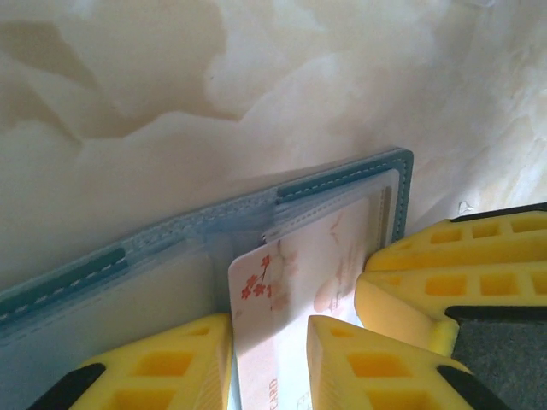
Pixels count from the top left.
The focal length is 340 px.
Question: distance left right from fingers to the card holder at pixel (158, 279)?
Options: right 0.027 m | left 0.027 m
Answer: left 0.027 m

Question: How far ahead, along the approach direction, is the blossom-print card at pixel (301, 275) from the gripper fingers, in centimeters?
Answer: 1.4 cm

